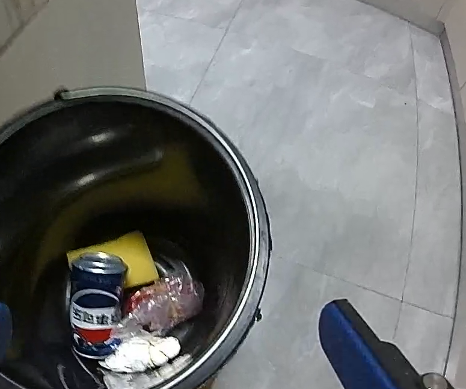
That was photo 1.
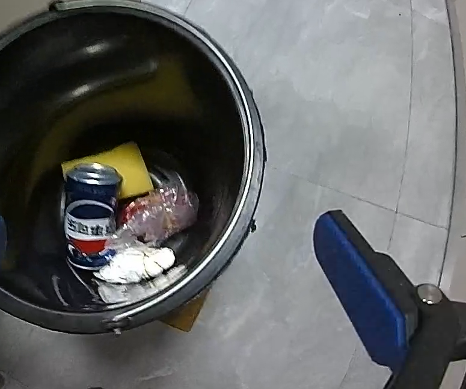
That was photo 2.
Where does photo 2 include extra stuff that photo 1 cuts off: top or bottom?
bottom

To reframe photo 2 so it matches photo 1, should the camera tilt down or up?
up

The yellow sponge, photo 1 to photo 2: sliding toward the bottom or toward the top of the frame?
toward the top

